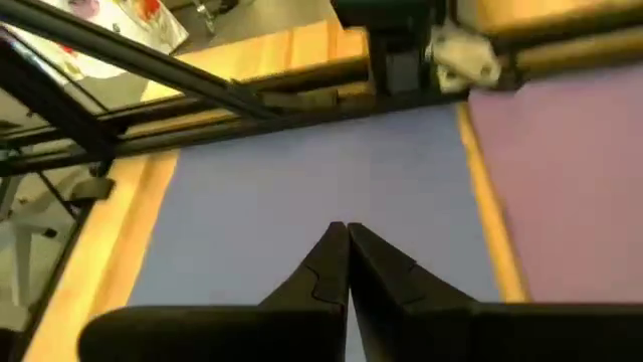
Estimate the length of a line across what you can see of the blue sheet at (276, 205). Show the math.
Real size ≈ 30.0 cm
Edge pixels: (161, 207), (474, 203)
Size in the image = √((474 - 161)² + (207 - 203)²) = 313 px
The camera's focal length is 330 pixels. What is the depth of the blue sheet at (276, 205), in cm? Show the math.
Distance = focal length × real size / size in the image = 330 × 30.0 / 313 = 31.6 cm
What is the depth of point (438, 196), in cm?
27.0
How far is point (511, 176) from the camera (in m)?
0.26
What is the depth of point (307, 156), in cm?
32.9
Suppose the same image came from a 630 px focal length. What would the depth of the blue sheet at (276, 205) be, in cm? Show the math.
Distance = focal length × real size / size in the image = 630 × 30.0 / 313 = 60.4 cm
